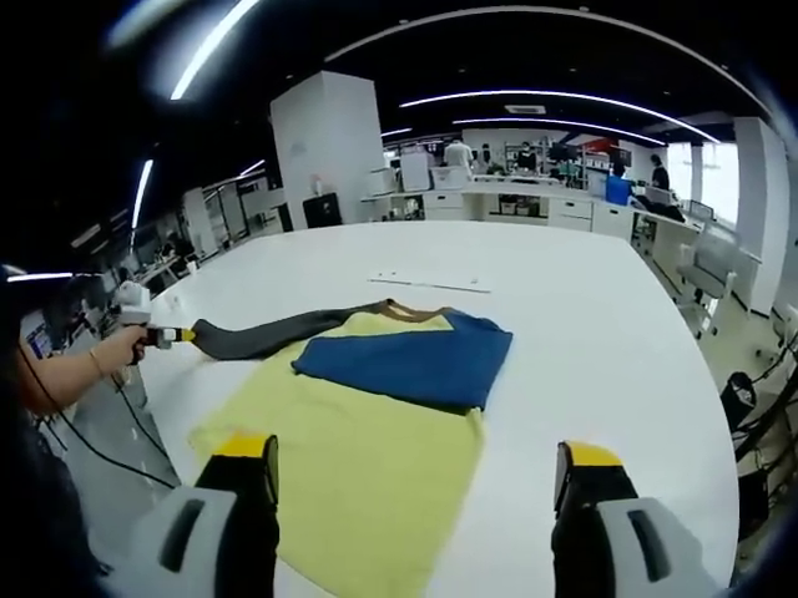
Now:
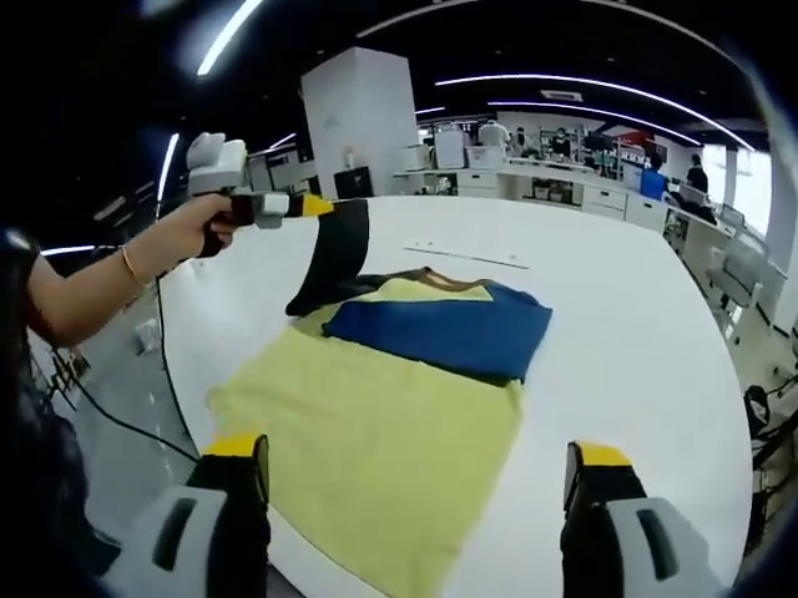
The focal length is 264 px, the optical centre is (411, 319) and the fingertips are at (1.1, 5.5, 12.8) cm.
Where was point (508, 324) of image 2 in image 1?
[468, 352]
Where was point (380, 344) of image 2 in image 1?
[346, 379]
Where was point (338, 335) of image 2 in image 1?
[306, 372]
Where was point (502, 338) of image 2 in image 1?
[463, 366]
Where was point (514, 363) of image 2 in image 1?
[474, 391]
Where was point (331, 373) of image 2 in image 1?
[301, 409]
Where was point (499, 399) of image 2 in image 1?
[460, 427]
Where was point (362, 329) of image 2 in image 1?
[328, 365]
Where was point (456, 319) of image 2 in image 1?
[418, 350]
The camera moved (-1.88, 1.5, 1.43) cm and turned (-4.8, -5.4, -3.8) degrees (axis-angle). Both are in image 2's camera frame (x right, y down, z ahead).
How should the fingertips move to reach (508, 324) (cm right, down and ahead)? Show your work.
Same point in image 1: (468, 352)
Lens distortion: too large to triangulate
Estimated depth ≈ 32.8 cm
Right of the camera ≈ 12.5 cm
Down from the camera ≈ 0.7 cm
Offset = (right, down, depth) − fingertips = (12.5, 0.7, 32.8) − (1.1, 5.5, 12.8) = (11.4, -4.8, 20.0) cm
Between the fingers? no
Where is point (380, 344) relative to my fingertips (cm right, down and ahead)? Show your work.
Same point in image 1: (346, 379)
Lens distortion: too large to triangulate
Estimated depth ≈ 33.6 cm
Right of the camera = (x − centre x) × depth ÷ focal length = (380 − 411) × 33.6 ÷ 264 = -3.9 cm
Down from the camera = (y − centre y) × depth ÷ focal length = (344 − 319) × 33.6 ÷ 264 = 3.2 cm
Offset = (right, down, depth) − fingertips = (-3.9, 3.2, 33.6) − (1.1, 5.5, 12.8) = (-5.0, -2.3, 20.8) cm
Between the fingers? no
